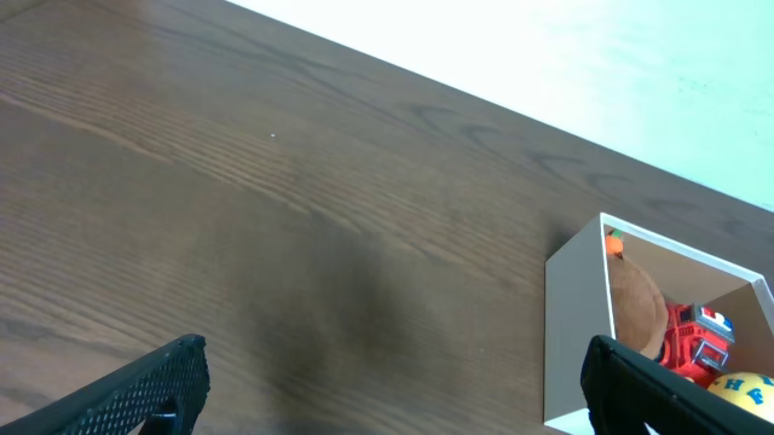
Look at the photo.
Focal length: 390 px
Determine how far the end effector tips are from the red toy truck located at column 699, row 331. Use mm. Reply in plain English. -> From the fingertips, the distance to the red toy truck located at column 699, row 331 comes to 421 millimetres.
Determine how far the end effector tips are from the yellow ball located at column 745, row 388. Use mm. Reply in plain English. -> From the fingertips, the distance to the yellow ball located at column 745, row 388 comes to 385 millimetres.
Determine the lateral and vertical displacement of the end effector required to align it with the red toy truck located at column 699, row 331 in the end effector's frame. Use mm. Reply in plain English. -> In the gripper frame, pointing the fingers straight at the red toy truck located at column 699, row 331 calls for a shift of 302 millimetres right and 193 millimetres down.
